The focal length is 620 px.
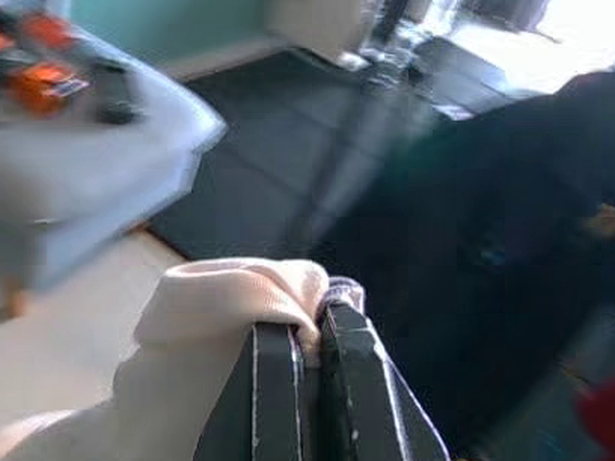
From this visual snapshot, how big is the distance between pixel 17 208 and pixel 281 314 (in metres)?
0.810

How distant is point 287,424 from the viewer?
74 millimetres

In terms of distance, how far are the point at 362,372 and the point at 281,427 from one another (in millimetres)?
14

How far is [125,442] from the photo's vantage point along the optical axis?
0.115 m

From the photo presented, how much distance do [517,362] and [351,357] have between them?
2.436ft

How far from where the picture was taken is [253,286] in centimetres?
9.9

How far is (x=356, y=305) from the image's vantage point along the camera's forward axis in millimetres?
113

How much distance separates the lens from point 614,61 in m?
0.537

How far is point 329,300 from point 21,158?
85.0 cm

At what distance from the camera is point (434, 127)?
600 mm

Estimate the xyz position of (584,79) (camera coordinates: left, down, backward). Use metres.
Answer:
(-0.238, -0.131, -0.545)

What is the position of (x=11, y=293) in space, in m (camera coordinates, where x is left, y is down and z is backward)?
(0.488, 0.103, -0.977)

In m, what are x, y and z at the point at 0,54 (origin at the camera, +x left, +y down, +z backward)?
(0.484, -0.278, -0.937)

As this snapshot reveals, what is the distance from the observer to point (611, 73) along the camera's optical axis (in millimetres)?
535

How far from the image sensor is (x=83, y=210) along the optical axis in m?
0.878

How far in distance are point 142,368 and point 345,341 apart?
0.046m

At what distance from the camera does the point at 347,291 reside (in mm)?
110
